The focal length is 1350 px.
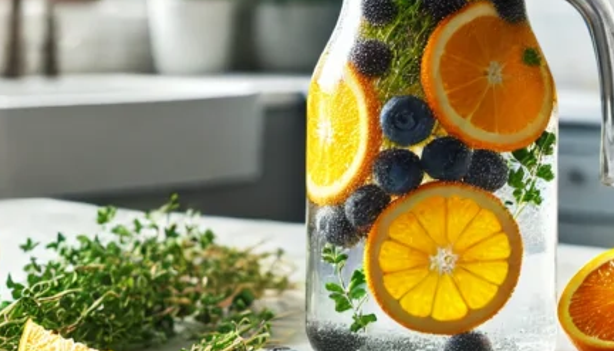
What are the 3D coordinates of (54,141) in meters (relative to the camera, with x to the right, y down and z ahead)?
(-0.50, -0.07, 2.65)

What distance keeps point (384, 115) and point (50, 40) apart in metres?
2.80

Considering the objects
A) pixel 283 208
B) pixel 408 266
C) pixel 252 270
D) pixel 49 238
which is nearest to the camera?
pixel 408 266

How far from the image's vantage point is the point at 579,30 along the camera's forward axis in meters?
3.65

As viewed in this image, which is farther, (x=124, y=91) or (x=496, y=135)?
(x=124, y=91)

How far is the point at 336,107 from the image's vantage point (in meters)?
0.74

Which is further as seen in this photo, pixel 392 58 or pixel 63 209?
pixel 63 209

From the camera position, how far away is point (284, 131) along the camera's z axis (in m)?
3.29

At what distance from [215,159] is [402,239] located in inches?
91.2

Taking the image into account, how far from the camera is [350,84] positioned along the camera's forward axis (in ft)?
2.41

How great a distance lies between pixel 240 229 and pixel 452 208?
0.69m

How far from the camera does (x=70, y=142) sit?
2693 mm

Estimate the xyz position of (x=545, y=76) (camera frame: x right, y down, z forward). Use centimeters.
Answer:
(13, -6, 75)

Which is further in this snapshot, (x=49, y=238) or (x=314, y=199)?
(x=49, y=238)

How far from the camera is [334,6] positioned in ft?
12.9

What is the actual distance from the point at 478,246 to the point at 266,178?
2526mm

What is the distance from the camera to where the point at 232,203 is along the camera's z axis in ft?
10.4

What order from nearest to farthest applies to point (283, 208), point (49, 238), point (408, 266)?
point (408, 266) < point (49, 238) < point (283, 208)

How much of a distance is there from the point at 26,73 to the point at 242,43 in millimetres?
787

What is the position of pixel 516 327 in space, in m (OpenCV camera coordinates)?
(0.11, 0.08, 0.75)

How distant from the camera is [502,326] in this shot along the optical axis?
74cm

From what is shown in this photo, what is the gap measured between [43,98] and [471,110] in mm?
2048

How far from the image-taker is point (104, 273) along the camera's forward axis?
881 millimetres
